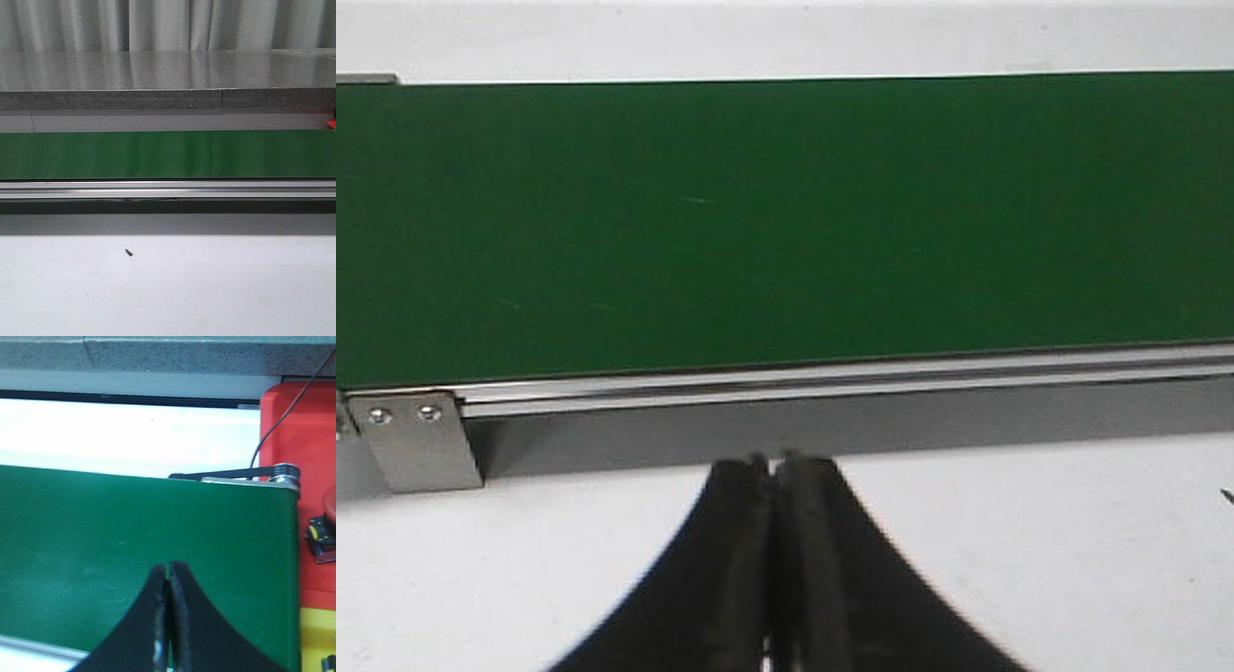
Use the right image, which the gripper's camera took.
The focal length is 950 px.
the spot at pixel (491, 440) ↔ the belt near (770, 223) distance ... 141 millimeters
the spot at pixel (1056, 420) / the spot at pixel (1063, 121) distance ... 129 millimeters
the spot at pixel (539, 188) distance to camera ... 367 millimeters
